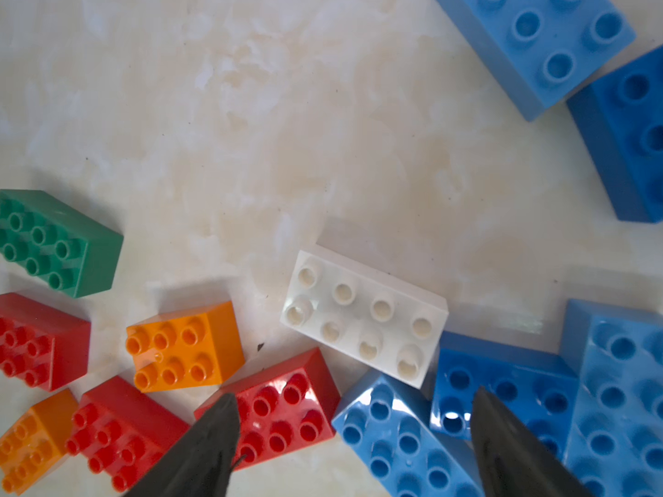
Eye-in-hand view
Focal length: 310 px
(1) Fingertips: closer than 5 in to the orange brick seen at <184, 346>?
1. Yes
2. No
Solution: 1
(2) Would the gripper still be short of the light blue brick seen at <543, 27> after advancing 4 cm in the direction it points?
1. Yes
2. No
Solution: 1
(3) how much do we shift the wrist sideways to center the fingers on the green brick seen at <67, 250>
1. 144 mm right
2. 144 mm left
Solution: 2
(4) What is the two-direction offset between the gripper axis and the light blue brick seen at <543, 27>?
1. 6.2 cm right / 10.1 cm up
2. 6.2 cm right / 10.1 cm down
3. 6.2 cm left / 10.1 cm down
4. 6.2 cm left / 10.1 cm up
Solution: 1
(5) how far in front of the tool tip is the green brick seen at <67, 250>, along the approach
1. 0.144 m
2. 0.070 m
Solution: 2
